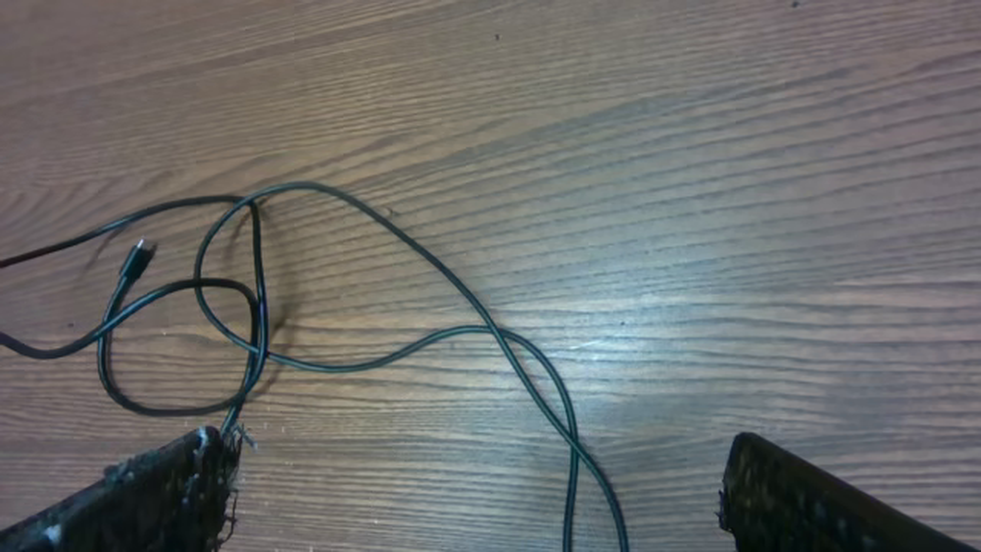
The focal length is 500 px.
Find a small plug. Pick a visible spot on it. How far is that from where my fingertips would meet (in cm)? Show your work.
Where the fingertips would meet: pixel (485, 456), depth ≈ 9.5 cm
Small plug: pixel (141, 253), depth ≈ 35.5 cm
Forward = object depth - fingertip depth = 35.5 - 9.5 = 26.0 cm
Right of the fingertips ≈ -24.8 cm
Down from the fingertips ≈ -4.9 cm
Total distance = √(forward² + right² + down²) = √(26.0² + (-24.8)² + (-4.9)²) = 36.3 cm
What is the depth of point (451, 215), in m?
0.308
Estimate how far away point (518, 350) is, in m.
0.279
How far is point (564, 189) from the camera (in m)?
0.294
